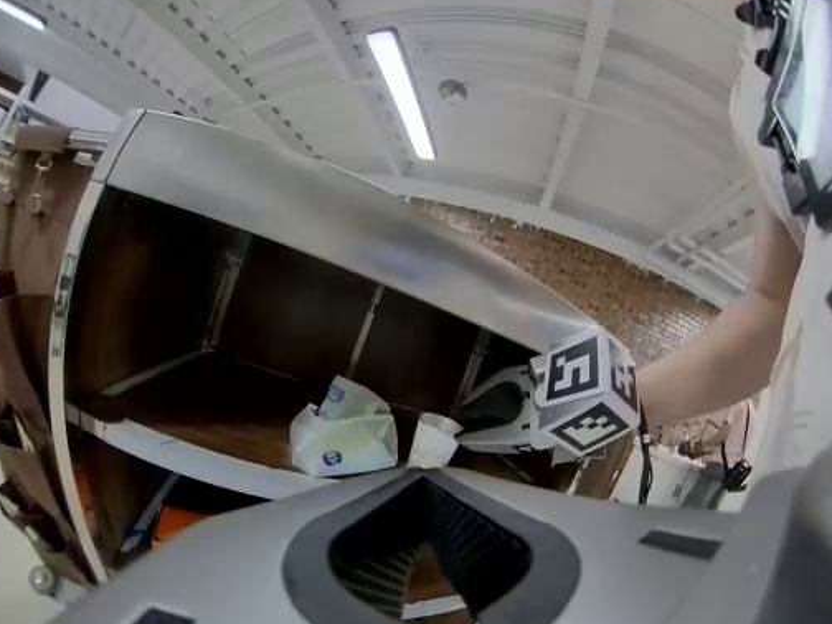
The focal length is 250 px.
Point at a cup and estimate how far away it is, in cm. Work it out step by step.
Pixel: (431, 443)
Endpoints: (413, 438), (456, 448)
Size in pixels = sqrt((456 - 413)^2 + (448 - 438)^2) = 44 px
Real size: about 6.3 cm
Depth = focal length * real size / size in pixels = 250 * 6.3 / 44 = 35.8 cm
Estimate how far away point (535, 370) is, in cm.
22.8
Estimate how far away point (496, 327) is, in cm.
25.8
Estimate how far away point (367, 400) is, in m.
0.351
